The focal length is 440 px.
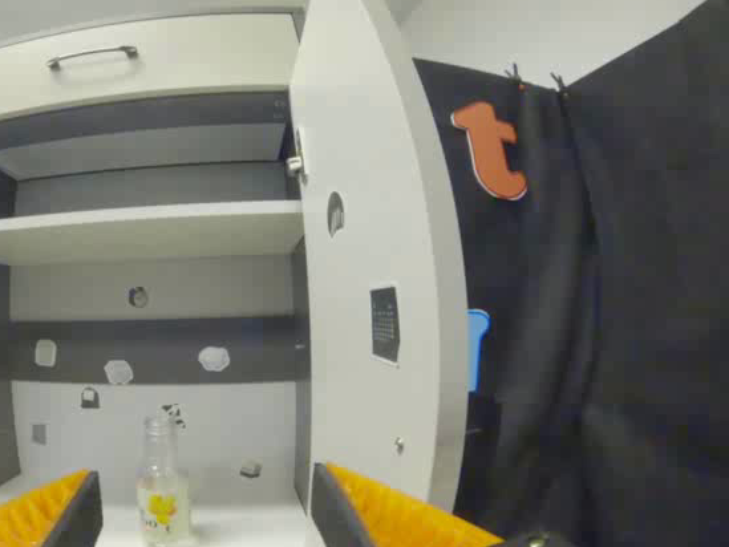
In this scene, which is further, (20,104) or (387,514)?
(20,104)

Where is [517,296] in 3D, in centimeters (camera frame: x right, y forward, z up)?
(33.4, 87.5, -4.9)

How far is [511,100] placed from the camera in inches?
38.26

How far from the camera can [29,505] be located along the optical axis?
0.078 metres

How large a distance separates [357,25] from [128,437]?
2.382ft

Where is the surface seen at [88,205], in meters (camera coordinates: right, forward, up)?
(-0.448, 0.587, 0.140)

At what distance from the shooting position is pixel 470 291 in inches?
33.23

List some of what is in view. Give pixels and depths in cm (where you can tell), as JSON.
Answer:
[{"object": "bottom shelf", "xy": [226, 539], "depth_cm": 42.4}, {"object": "cabinet", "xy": [126, 247]}]

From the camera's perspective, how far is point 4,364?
1.609 feet

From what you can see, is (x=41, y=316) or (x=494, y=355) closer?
(x=41, y=316)

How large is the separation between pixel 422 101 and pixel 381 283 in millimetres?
112

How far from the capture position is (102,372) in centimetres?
58.7

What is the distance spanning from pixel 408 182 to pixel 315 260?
8.34 inches

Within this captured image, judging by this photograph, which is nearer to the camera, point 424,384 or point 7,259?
point 424,384

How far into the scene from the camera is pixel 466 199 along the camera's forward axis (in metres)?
0.867

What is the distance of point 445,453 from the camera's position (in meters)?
0.173

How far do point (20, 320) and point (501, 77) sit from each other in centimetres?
126.0

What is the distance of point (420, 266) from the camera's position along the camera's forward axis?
0.640 feet
